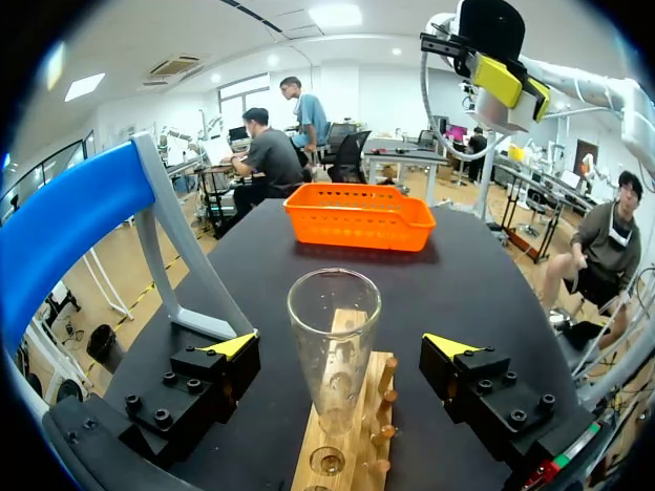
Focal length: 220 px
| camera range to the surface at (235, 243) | 48.5 centimeters |
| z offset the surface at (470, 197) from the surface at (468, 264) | 265.8 centimeters |
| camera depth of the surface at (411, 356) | 23.7 centimeters |
